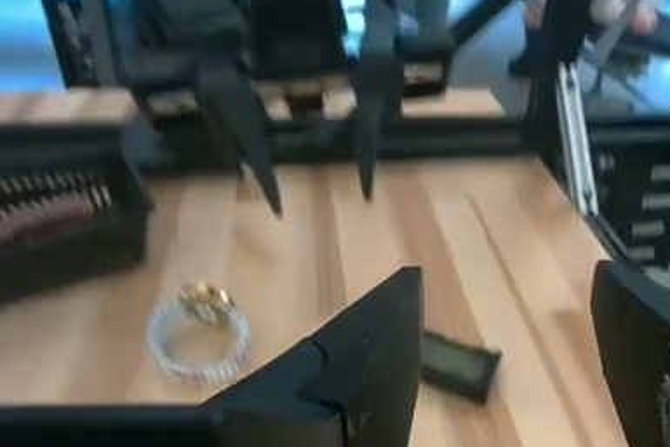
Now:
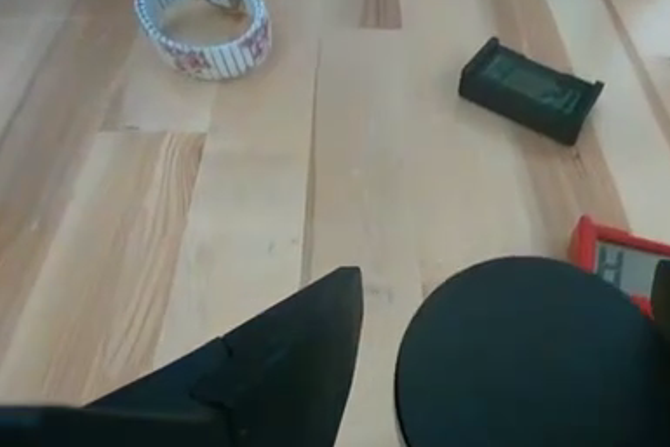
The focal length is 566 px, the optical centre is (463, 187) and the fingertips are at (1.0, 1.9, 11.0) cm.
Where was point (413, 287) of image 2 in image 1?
out of view
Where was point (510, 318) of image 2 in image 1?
out of view
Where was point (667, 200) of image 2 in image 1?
[557, 446]
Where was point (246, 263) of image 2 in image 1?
out of view
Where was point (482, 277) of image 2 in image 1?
out of view
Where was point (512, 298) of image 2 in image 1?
out of view
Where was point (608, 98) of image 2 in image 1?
[508, 358]
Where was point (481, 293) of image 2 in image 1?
out of view
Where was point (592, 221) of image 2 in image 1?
out of view
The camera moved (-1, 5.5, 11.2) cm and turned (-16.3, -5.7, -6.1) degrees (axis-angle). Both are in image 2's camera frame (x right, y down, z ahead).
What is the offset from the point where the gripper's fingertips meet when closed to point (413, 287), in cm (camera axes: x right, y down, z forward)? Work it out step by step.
Same point in image 1: out of view, so can't triangulate
Depth ≈ 20.8 cm
Right of the camera = (x − centre x) × depth ÷ focal length = (413 − 463) × 20.8 ÷ 566 = -1.8 cm
Down from the camera = (y − centre y) × depth ÷ focal length = (287 − 187) × 20.8 ÷ 566 = 3.7 cm
From the fingertips = (right, down, depth) − fingertips = (-1.8, 3.7, 20.8) − (1.0, 1.9, 11.0) = (-2.8, 1.8, 9.8) cm
Between the fingers? no
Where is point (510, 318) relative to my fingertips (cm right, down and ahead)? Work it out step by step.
Same point in image 1: out of view, so can't triangulate
Depth ≈ 9.3 cm
Right of the camera = (x − centre x) × depth ÷ focal length = (510 − 463) × 9.3 ÷ 566 = 0.8 cm
Down from the camera = (y − centre y) × depth ÷ focal length = (318 − 187) × 9.3 ÷ 566 = 2.2 cm
From the fingertips = (right, down, depth) − fingertips = (0.8, 2.2, 9.3) − (1.0, 1.9, 11.0) = (-0.2, 0.3, -1.7) cm
Between the fingers? yes
